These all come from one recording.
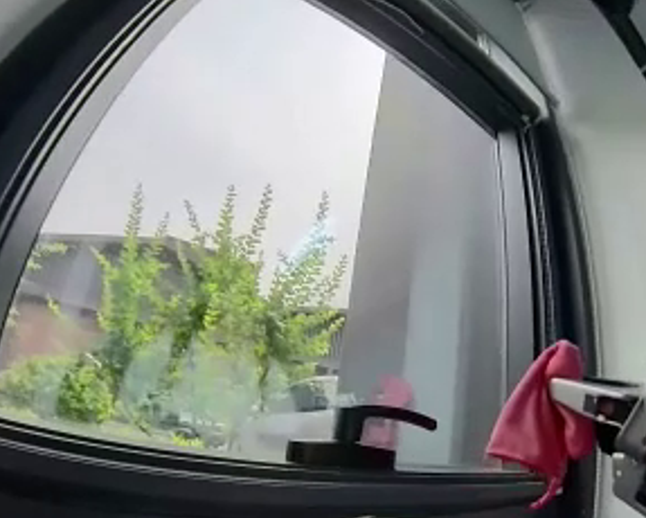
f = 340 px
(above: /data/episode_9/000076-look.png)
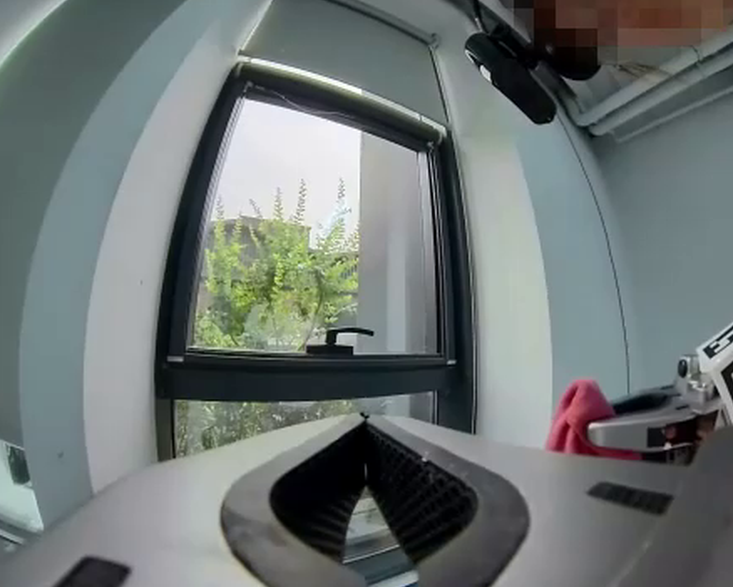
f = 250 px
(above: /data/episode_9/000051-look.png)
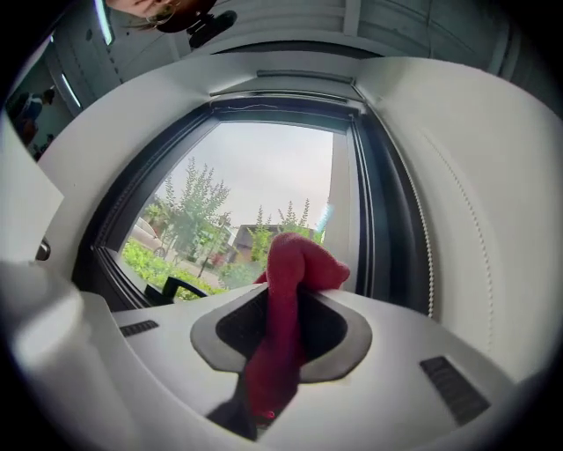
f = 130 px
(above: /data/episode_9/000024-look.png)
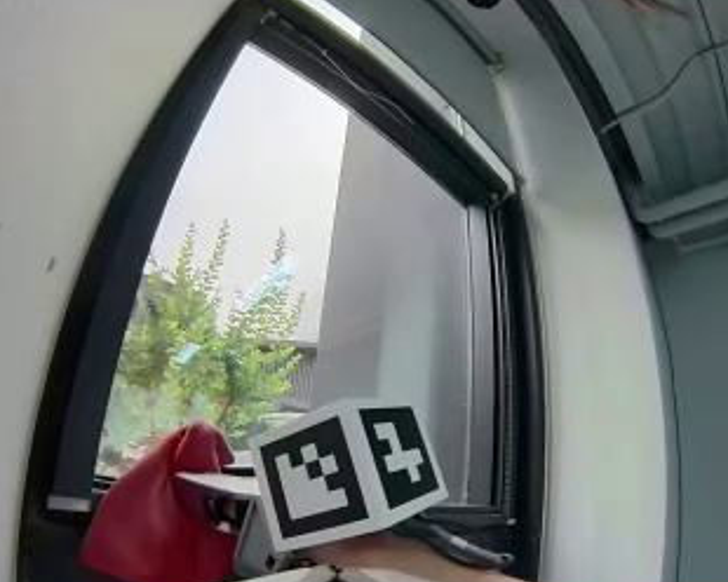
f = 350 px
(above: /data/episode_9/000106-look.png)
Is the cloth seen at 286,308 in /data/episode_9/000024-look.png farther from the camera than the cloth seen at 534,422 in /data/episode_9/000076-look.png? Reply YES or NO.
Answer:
NO.
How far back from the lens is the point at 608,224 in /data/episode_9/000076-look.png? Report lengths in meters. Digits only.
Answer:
0.495
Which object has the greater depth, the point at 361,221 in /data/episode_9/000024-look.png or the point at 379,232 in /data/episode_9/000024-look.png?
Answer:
point at 361,221 in /data/episode_9/000024-look.png
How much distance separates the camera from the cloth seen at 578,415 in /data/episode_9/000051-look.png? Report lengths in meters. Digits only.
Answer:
0.195
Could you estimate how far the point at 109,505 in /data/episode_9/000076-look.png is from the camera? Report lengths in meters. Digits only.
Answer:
0.162
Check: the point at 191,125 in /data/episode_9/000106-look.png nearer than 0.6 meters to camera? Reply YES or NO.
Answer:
YES.
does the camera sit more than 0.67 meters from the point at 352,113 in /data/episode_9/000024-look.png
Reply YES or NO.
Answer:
NO.
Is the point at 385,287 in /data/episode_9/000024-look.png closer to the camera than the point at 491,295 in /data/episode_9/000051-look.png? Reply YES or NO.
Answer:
YES.
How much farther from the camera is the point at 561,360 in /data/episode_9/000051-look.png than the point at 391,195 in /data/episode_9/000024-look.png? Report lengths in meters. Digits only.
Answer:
0.302
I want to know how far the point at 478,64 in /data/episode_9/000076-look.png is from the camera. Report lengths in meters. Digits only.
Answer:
0.631
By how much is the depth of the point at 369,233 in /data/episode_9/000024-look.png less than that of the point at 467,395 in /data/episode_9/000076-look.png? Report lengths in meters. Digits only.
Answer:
0.298
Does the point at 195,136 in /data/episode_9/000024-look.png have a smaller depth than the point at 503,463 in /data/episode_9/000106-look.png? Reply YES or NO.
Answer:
YES.
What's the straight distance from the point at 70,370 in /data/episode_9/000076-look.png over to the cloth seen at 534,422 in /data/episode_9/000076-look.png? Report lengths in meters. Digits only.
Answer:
0.464
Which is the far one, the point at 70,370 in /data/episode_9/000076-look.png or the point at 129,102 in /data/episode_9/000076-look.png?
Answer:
point at 129,102 in /data/episode_9/000076-look.png
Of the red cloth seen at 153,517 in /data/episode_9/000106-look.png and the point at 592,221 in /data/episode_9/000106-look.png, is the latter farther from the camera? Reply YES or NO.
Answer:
YES.
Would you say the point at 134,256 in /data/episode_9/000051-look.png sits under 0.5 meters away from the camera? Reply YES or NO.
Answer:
YES.
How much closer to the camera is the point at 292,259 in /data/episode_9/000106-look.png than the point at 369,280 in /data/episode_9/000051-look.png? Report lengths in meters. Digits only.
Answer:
0.220
